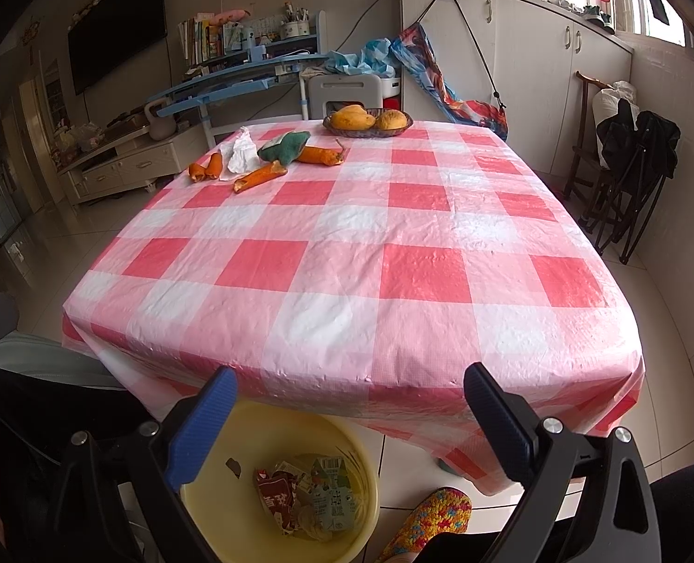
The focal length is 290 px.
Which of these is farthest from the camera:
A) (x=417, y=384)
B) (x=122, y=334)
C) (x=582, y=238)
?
(x=582, y=238)

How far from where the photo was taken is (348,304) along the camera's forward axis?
6.43 inches

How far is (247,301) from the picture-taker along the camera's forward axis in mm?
169

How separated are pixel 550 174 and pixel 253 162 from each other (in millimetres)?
1436

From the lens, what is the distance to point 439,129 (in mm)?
418

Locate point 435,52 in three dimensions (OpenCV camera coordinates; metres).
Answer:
(0.354, -0.942, 0.846)

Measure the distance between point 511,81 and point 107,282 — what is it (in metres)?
1.429

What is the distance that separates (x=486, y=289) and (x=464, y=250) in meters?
0.039

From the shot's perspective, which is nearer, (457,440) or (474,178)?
(457,440)

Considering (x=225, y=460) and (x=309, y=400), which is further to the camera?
(x=225, y=460)

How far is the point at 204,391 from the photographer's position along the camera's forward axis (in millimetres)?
86

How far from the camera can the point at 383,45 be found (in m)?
0.848

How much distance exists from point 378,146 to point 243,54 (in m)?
1.370

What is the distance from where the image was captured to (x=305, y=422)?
0.327 metres

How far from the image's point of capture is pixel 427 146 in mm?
358

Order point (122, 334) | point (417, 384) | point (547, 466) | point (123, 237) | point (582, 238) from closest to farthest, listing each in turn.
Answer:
point (547, 466) < point (417, 384) < point (122, 334) < point (582, 238) < point (123, 237)

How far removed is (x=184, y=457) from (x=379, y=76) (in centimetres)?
125.0

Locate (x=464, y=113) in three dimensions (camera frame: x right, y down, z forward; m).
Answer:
(0.484, -0.704, 0.968)

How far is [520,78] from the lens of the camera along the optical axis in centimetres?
82.7

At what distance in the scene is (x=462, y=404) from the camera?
130mm

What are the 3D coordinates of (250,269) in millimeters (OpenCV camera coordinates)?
(-67, -8, 192)

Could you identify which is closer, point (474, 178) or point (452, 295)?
point (452, 295)

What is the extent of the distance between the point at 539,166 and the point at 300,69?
3.914ft
